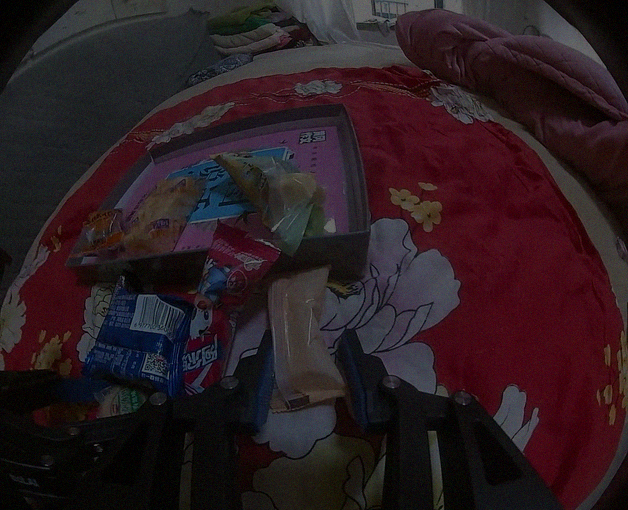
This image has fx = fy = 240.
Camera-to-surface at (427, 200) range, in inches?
6.5
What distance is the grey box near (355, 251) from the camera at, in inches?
4.9
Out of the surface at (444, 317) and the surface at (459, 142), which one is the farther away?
surface at (459, 142)
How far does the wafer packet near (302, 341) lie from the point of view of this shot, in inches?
3.9
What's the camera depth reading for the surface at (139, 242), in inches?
5.9
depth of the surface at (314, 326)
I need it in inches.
4.2
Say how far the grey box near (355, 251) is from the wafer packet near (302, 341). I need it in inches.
2.2
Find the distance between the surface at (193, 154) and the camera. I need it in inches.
11.1
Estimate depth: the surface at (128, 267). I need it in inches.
5.6
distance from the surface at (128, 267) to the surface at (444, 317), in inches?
8.3
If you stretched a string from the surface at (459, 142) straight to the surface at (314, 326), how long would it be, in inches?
10.7
